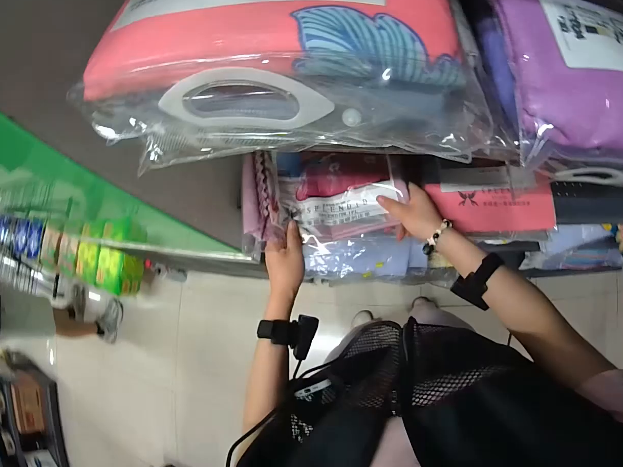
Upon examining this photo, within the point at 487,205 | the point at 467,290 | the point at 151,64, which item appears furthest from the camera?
the point at 487,205

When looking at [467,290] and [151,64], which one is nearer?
[151,64]

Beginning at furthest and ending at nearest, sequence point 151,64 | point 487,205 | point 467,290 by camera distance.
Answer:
point 487,205, point 467,290, point 151,64

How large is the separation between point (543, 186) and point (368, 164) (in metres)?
0.345

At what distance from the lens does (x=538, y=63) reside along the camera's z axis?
0.160m

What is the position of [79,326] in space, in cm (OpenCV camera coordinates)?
(-113.5, 47.9, 118.6)

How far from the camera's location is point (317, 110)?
0.170m

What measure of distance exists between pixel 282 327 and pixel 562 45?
0.451 m

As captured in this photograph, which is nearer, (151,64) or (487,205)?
(151,64)

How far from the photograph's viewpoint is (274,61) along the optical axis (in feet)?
0.493

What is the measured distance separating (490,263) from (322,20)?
1.152ft

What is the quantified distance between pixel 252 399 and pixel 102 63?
1.344 feet

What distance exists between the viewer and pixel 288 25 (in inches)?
5.81

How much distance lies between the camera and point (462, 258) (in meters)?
0.390

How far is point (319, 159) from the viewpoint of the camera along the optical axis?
0.538m

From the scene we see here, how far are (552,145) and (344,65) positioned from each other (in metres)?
0.166

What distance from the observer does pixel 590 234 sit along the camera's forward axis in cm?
67.9

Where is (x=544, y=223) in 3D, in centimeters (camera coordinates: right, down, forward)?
(43.1, -0.8, 46.9)

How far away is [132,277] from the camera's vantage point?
4.000 ft

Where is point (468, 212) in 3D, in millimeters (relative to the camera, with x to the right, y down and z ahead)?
(268, -32, 492)

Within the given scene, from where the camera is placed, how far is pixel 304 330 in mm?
463

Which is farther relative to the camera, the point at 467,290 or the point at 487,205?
the point at 487,205

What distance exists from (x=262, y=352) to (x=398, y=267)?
534mm
